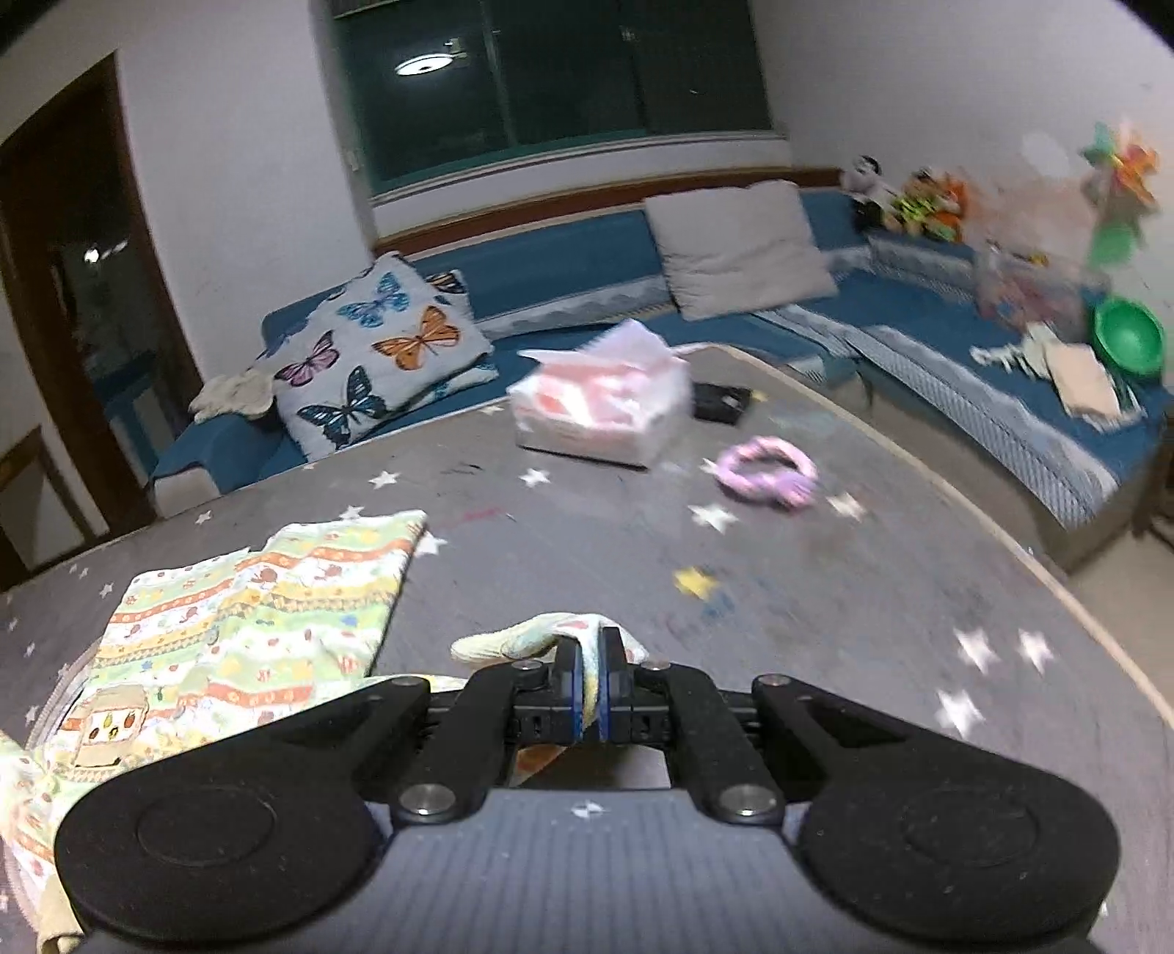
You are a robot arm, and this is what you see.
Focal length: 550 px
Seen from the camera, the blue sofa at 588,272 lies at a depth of 171.0 cm.
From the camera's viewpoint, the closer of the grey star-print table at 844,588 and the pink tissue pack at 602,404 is the grey star-print table.
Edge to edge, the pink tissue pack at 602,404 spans 13.3 cm.
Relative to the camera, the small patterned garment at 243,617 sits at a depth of 33.1 cm.
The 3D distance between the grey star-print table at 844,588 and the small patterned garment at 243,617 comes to 39.2 cm.
